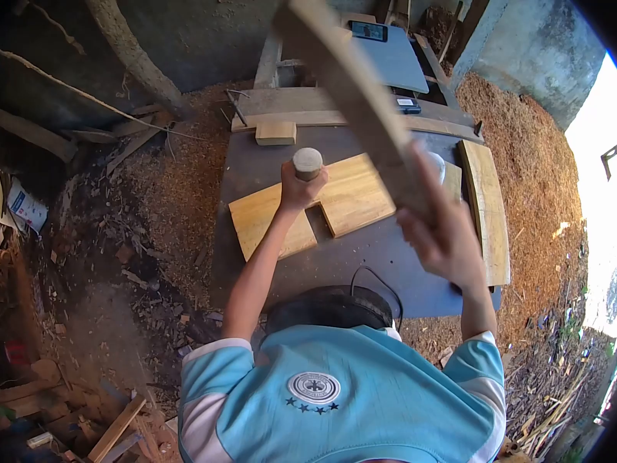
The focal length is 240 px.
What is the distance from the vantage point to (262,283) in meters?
0.365

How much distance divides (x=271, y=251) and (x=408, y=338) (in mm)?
1178

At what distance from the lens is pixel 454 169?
53.1 cm

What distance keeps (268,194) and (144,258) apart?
1.218 m

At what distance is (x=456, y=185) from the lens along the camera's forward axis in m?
0.520

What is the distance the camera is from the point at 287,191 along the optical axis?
0.371 metres

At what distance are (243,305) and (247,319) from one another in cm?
2.3

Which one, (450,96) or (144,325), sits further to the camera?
(144,325)

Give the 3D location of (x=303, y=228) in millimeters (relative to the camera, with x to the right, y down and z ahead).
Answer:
(-10, -7, 512)

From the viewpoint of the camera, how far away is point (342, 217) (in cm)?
51.7

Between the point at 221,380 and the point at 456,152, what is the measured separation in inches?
30.58

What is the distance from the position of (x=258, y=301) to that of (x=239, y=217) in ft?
0.736

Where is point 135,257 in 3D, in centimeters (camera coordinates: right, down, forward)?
(-112.6, 16.5, 124.6)

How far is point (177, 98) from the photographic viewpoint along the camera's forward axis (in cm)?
108.6

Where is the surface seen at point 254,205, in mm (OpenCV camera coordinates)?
(-120, -59, 520)

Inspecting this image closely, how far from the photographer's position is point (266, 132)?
0.560 metres

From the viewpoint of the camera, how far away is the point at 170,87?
1.012m

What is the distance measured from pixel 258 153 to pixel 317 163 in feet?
1.097

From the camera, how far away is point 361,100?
0.146 m

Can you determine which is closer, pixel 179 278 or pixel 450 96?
pixel 450 96
